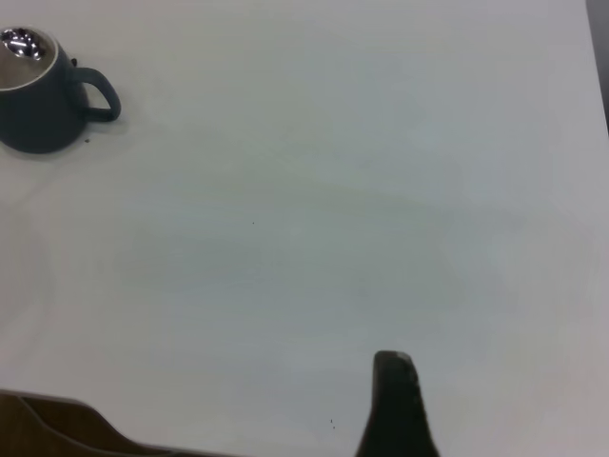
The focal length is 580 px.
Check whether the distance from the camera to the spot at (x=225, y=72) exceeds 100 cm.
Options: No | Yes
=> No
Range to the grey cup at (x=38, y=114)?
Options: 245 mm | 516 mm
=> 516 mm
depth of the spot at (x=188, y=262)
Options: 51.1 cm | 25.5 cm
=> 51.1 cm
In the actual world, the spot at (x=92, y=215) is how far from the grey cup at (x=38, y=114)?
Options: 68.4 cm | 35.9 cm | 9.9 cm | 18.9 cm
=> 9.9 cm
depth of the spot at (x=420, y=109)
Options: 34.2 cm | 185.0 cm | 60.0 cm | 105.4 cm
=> 60.0 cm
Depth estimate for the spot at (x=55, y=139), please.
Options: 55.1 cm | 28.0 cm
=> 55.1 cm
